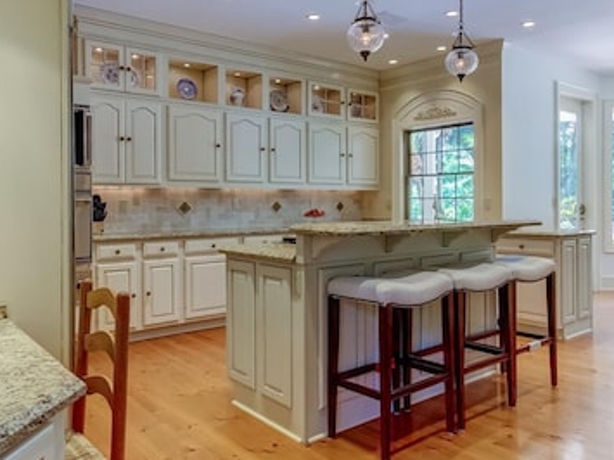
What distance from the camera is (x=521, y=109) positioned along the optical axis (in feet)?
18.1

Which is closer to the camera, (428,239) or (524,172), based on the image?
(428,239)

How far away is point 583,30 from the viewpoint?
16.4 ft

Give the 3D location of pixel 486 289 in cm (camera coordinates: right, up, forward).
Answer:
(103, -33, 304)

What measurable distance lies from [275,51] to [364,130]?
1570mm

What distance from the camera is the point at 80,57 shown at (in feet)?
14.2

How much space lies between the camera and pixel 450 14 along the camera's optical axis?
4.49 m

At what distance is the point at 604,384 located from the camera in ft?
11.8

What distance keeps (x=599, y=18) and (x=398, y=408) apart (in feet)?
13.0

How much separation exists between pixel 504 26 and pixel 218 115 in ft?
9.54

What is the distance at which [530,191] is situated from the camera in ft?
18.6

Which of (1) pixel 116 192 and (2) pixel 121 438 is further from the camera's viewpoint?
(1) pixel 116 192

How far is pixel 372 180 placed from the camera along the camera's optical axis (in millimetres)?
6645

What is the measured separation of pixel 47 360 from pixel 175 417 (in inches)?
75.7

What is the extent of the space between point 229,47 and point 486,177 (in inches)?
119

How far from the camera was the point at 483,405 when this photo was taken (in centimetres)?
327

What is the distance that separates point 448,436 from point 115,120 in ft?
11.8

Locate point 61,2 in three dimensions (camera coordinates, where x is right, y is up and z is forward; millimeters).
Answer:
(-937, 871, 1935)

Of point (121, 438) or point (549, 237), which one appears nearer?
point (121, 438)

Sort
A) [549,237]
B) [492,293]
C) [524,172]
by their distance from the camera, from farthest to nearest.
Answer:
[524,172], [549,237], [492,293]

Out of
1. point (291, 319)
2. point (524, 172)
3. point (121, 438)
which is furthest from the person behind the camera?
point (524, 172)

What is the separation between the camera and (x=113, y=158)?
4557 mm

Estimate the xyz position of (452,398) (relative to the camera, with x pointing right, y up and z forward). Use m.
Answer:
(0.77, -0.88, 2.86)
